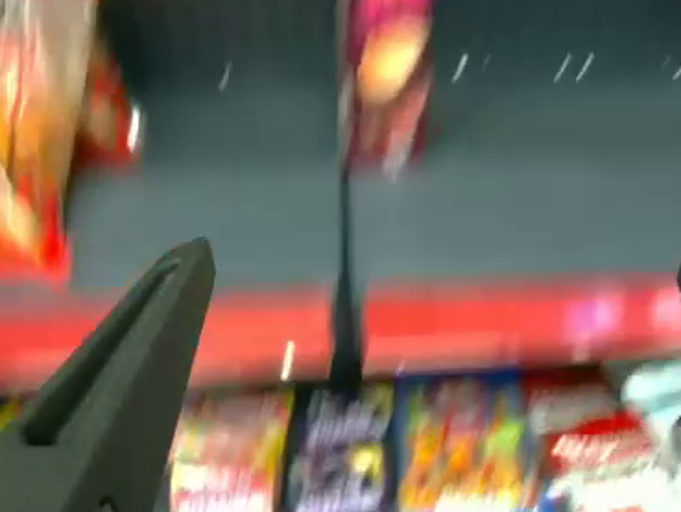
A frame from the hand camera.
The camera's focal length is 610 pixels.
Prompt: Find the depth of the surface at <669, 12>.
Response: Looks like 541 millimetres.

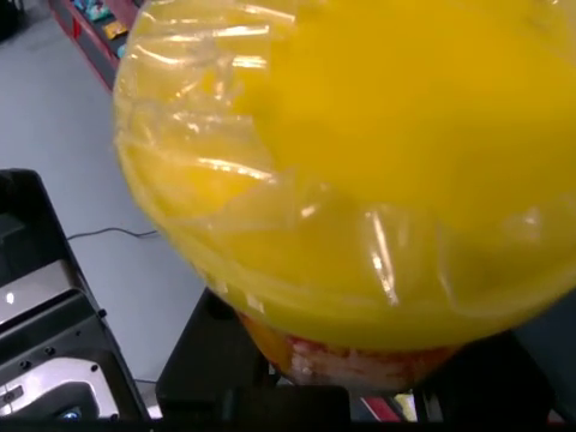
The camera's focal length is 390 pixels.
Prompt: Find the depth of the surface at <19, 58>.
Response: Looks like 2062 millimetres.

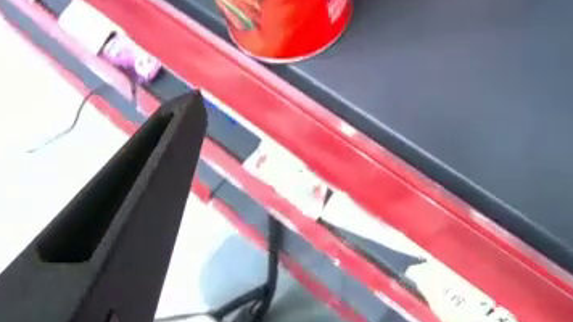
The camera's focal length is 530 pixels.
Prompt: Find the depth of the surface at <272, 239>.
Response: Looks like 1062 millimetres.

